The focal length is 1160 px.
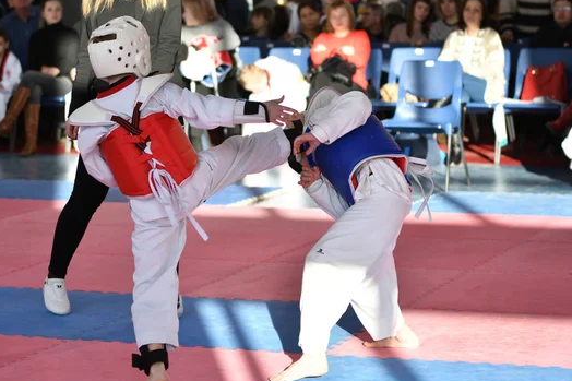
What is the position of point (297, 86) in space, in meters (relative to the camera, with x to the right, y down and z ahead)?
(0.12, -1.05, 11.72)

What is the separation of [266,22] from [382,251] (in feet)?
34.0

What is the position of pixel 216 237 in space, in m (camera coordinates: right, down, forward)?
(-0.48, 0.33, 8.06)

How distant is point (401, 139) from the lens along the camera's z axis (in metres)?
11.8

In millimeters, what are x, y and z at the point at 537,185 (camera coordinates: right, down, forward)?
(2246, -49, 10382)

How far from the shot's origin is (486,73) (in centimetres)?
1185

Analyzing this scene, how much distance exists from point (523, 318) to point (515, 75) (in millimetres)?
7112

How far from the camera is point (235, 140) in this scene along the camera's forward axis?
4.90 m

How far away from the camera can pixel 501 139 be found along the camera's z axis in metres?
11.2

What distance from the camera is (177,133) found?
465cm

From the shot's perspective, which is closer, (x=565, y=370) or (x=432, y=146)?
(x=565, y=370)

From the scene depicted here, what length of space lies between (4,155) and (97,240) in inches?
209

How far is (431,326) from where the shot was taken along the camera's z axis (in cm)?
560

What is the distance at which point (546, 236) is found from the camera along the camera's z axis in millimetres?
7972

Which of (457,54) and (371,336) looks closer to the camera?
(371,336)

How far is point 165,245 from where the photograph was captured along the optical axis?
462 cm

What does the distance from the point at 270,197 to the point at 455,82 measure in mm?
2270

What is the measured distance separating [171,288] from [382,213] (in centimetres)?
92

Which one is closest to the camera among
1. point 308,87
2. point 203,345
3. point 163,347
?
point 163,347

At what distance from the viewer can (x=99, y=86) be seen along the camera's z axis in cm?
547

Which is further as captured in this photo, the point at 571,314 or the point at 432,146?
the point at 432,146

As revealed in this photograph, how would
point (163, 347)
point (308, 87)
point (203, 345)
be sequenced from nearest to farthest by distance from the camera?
point (163, 347)
point (203, 345)
point (308, 87)

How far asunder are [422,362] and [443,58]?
7448 millimetres
